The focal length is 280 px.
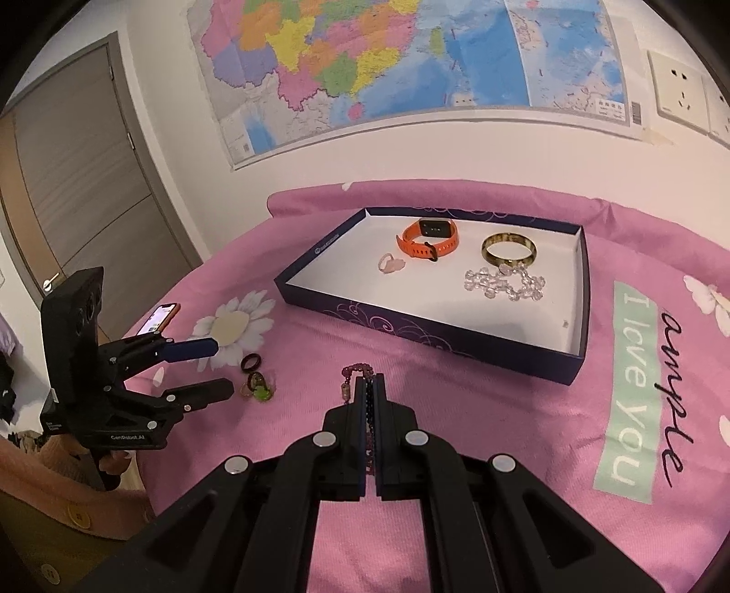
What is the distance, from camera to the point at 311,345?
9.92 inches

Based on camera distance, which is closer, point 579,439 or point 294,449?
point 294,449

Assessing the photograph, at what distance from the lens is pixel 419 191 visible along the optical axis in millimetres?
400

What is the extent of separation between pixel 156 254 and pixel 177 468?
139.0cm

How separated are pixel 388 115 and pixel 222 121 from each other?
548 millimetres

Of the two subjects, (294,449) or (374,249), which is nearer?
(294,449)

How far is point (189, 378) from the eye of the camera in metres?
0.26

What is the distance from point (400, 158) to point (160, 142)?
4.375 ft

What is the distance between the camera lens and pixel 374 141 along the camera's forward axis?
404 mm

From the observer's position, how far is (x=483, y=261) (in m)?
0.27

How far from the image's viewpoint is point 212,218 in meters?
1.04

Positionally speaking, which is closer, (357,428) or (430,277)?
(357,428)

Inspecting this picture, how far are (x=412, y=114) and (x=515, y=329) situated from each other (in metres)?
0.34

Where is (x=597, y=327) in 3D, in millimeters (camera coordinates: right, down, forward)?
(191, 10, 174)

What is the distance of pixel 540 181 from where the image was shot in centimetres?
28.9

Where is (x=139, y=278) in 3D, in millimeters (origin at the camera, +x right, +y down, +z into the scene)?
(-1151, -193, 1062)

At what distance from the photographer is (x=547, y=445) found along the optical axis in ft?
0.42

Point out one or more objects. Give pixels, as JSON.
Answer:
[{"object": "door", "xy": [73, 192]}]
